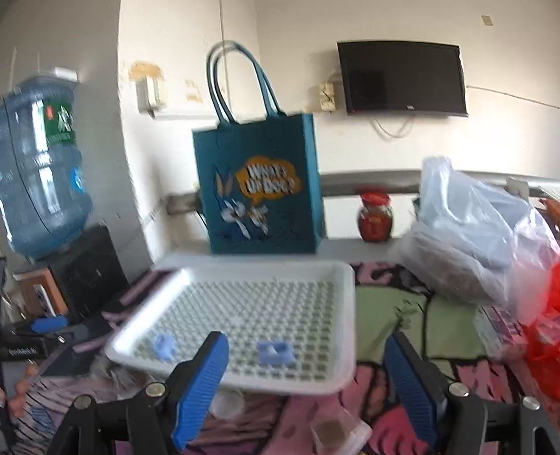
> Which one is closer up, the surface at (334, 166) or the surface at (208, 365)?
the surface at (208, 365)
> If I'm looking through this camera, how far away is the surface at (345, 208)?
1638 millimeters
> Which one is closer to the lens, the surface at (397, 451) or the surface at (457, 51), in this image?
the surface at (397, 451)
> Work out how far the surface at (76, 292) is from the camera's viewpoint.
471 millimeters
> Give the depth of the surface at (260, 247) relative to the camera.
607 millimeters
